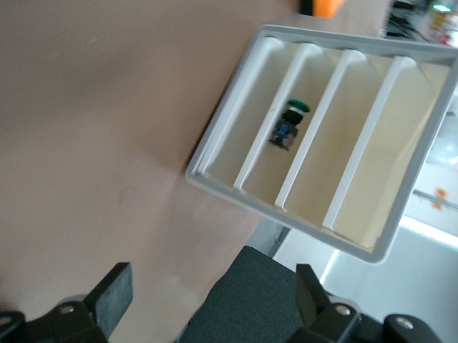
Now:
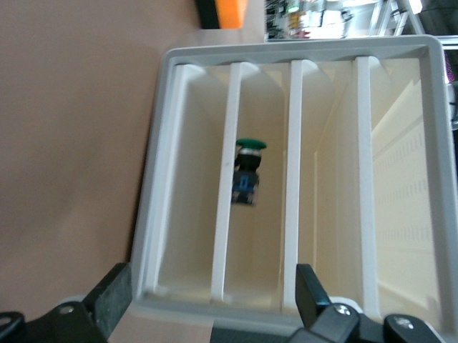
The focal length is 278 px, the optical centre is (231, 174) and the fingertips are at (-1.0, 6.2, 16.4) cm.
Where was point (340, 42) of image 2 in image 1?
[386, 42]
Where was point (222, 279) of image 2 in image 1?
[243, 180]
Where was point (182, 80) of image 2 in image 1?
[265, 48]
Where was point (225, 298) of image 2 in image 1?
[241, 190]
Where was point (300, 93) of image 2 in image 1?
[341, 74]
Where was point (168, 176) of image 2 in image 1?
[234, 108]
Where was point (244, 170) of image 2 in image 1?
[287, 121]
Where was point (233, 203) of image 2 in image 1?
[271, 141]
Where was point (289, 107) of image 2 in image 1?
[328, 83]
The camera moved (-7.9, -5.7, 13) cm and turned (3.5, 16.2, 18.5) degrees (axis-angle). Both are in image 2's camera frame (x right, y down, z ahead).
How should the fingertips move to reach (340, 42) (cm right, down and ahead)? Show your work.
In image 1: (386, 42)
Lens distortion: small
Without the rotation = (386, 42) rotated by (-3.5, -16.2, -18.5) degrees = (253, 47)
Disparity in x = 253 - 340 = -87 px
Pixels from centre = 253 - 231 = 22 px
Depth = (focal length * move right - pixels from centre * move ahead) / disparity = (278 * (-7.9) - 22 * 13) / (-87) = (-2196.2 - 286) / (-87) = -2482.2 / (-87) = 28.5 cm
Right of the camera ≈ 11.4 cm
Down from the camera ≈ -13.7 cm
Offset = (right, down, depth) - fingertips = (11.4, -13.7, 28.5) - (-1.0, 6.2, 16.4) = (12.4, -19.9, 12.1) cm
If I closed now, would that point be between the fingertips? no
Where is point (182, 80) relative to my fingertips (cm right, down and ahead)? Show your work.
In image 1: (265, 48)
Lens distortion: small
Without the rotation = (265, 48) rotated by (-3.5, -16.2, -18.5) degrees = (148, 73)
Disparity in x = 148 - 182 = -34 px
Pixels from centre = 148 - 231 = -83 px
Depth = (focal length * move right - pixels from centre * move ahead) / disparity = (278 * (-7.9) - (-83) * 13) / (-34) = (-2196.2 - (-1079)) / (-34) = -1117.2 / (-34) = 32.9 cm
Right of the camera = (x - centre x) * depth / focal length = (182 - 231) * 32.9 / 278 = -5.8 cm
Down from the camera = (y - centre y) * depth / focal length = (80 - 174) * 32.9 / 278 = -11.1 cm
Offset = (right, down, depth) - fingertips = (-5.8, -11.1, 32.9) - (-1.0, 6.2, 16.4) = (-4.8, -17.3, 16.5) cm
If I closed now, would that point be between the fingertips? no
